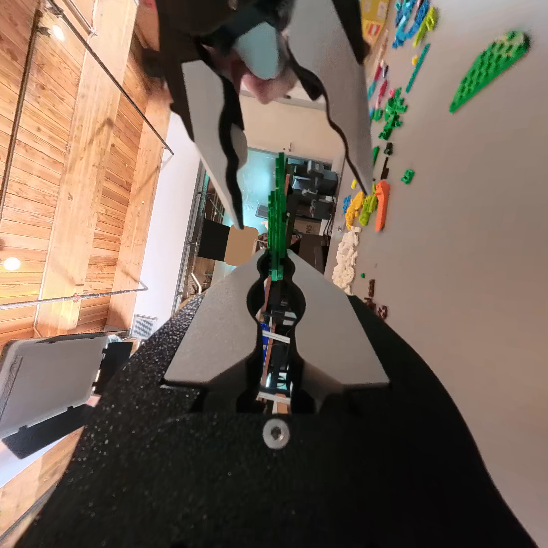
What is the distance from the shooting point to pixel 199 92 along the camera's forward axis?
0.455ft

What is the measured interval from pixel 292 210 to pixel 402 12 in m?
1.511

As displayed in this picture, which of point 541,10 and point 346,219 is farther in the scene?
point 346,219

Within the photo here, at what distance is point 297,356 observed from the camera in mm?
71

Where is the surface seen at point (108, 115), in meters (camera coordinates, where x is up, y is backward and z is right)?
(1.888, -2.733, -1.969)

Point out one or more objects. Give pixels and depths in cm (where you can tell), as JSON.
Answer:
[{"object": "cardboard box", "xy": [311, 229]}, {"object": "table", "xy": [474, 267], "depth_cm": 16.3}, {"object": "yellow box", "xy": [374, 20], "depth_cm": 48.0}]

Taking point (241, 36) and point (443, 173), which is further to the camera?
point (443, 173)

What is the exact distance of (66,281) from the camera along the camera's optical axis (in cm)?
271.1

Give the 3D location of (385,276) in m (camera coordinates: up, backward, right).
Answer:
(-0.003, -0.286, 0.139)

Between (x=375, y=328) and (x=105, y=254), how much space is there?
14.642 feet

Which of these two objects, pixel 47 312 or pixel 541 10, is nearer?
pixel 541 10

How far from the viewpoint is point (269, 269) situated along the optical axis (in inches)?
5.15

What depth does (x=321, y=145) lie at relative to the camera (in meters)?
4.157

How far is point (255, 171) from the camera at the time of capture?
4.179 meters

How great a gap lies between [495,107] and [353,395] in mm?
238

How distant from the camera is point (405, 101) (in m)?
0.320

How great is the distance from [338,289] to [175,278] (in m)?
4.326

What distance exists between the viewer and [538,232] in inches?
5.00
